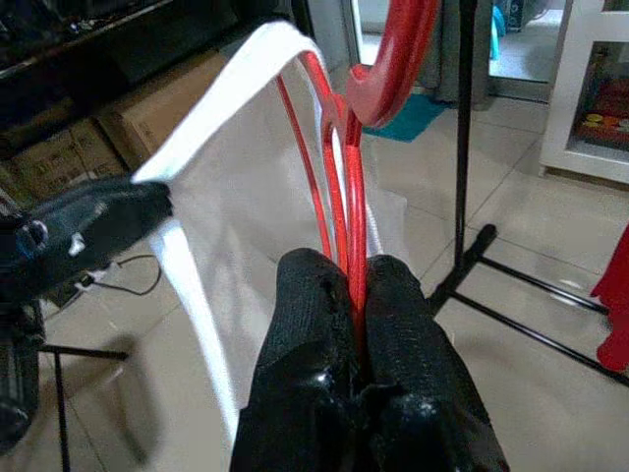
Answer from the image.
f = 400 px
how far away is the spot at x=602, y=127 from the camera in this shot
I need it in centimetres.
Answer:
Approximately 107.9 centimetres
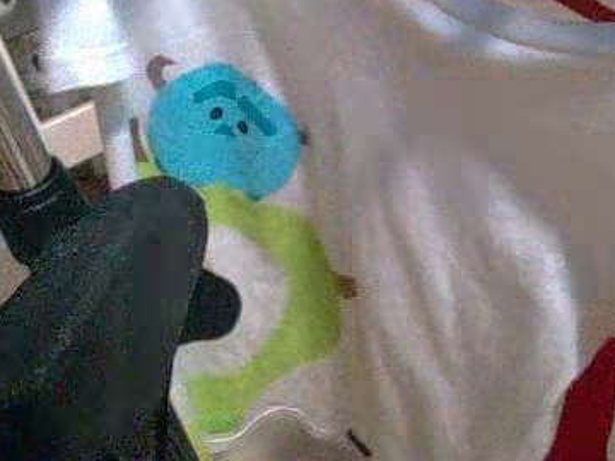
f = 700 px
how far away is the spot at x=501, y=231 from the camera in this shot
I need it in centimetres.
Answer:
Approximately 33.6 centimetres
